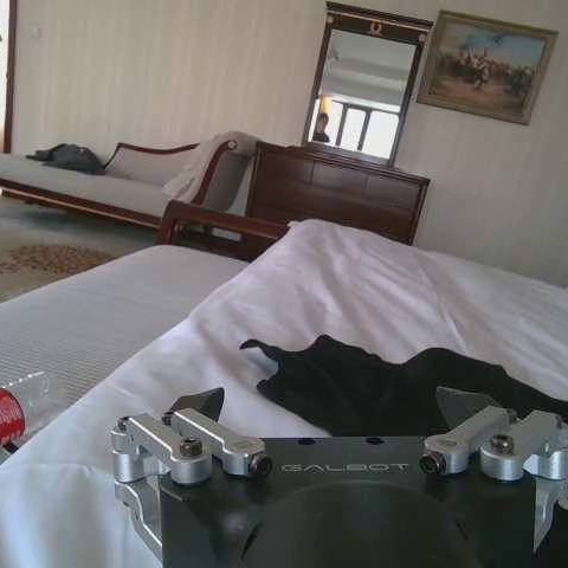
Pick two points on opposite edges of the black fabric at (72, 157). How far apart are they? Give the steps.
True span ≈ 46.3 cm
Edges: (37, 151), (101, 163)
Apparent span = sqrt((101 - 37)^2 + (163 - 151)^2) = 65 px
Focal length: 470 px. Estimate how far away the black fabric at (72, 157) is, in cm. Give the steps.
Depth = focal length * true span / apparent span = 470 * 46.3 / 65 = 334.8 cm
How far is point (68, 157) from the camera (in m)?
3.36
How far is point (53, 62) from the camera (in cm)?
357.7
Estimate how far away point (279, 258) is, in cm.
107.4
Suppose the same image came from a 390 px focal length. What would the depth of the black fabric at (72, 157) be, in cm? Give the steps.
Depth = focal length * true span / apparent span = 390 * 46.3 / 65 = 277.8 cm
